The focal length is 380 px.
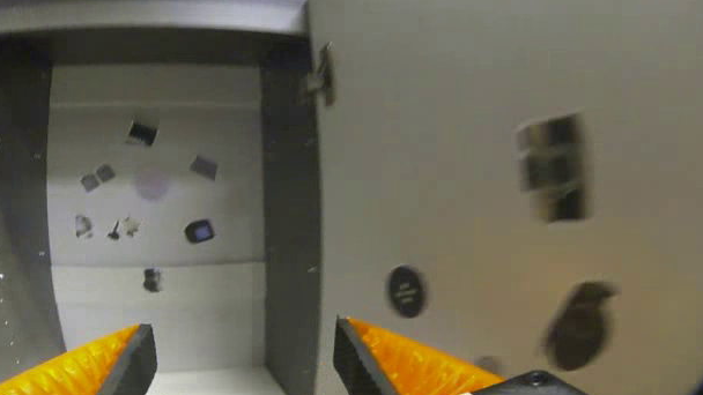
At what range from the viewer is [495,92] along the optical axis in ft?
0.580

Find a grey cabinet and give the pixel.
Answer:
(2, 199)

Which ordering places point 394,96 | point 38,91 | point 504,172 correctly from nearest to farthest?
point 504,172 → point 394,96 → point 38,91

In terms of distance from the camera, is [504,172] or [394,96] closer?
[504,172]

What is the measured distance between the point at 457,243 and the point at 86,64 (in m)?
0.563

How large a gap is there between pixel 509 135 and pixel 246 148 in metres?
0.489

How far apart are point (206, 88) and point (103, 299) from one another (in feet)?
1.409

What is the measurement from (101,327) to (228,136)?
1.375ft

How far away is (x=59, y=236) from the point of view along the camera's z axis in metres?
0.446

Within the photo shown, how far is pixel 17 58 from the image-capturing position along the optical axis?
0.292 metres

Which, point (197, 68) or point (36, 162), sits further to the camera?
point (197, 68)

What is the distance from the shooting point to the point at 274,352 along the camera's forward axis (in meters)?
0.562

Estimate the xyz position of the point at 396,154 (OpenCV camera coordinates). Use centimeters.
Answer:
(3.1, -3.2, 25.2)

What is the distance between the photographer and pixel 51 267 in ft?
1.432

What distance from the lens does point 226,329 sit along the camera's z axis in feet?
1.891

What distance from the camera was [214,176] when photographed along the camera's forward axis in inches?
22.33

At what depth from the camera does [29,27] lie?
21.1 centimetres

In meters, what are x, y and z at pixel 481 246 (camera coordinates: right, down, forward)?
(0.070, 0.030, 0.192)
